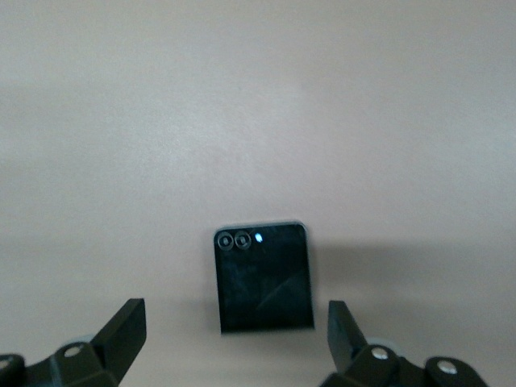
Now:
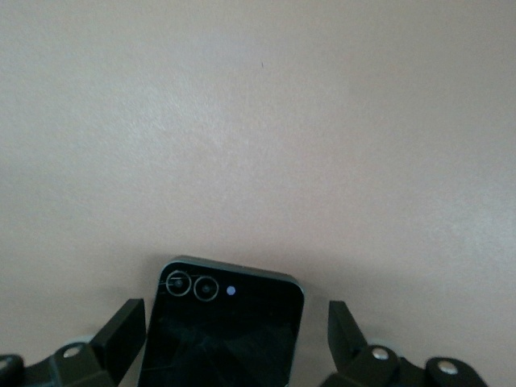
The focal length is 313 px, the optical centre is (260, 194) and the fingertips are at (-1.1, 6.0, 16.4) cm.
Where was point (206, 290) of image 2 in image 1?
[243, 241]
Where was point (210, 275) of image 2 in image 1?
[243, 231]
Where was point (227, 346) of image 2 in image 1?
[264, 286]
